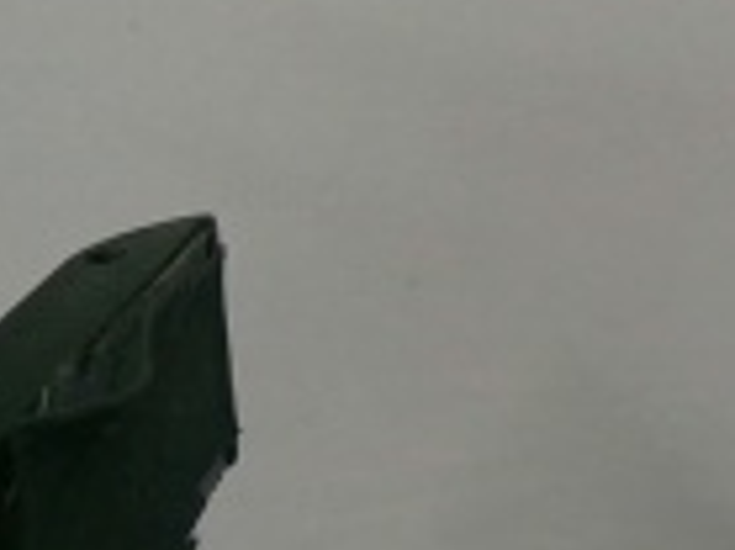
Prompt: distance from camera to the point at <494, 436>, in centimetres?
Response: approximately 14.0 cm

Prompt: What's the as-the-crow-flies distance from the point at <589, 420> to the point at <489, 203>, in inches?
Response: approximately 1.4 in

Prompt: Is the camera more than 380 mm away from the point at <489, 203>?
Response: no

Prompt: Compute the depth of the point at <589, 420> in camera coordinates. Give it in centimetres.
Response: approximately 13.9 cm

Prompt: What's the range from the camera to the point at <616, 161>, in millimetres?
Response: approximately 159 mm

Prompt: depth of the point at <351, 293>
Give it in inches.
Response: approximately 6.0 in

